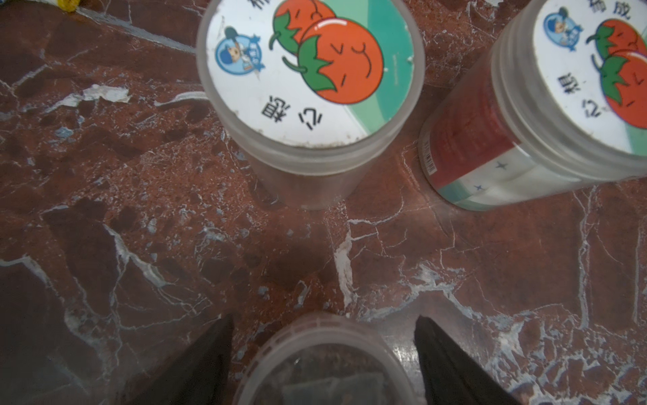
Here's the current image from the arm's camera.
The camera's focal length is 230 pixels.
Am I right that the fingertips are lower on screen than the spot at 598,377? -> No.
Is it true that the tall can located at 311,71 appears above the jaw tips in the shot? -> Yes.
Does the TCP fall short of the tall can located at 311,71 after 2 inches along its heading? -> No
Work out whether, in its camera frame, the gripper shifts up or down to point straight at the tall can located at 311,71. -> Direction: up.
